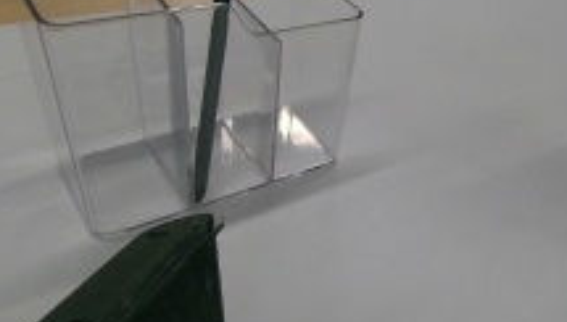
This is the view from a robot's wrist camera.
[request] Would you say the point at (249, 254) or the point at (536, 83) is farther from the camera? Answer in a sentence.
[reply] Of the point at (249, 254) and the point at (536, 83), the more remote from the camera is the point at (536, 83).
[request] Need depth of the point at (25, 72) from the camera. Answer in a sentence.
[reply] The z-distance from the camera to the point at (25, 72) is 14.0 inches.
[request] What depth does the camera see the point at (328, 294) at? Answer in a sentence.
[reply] The photo places the point at (328, 294) at a depth of 9.7 inches.
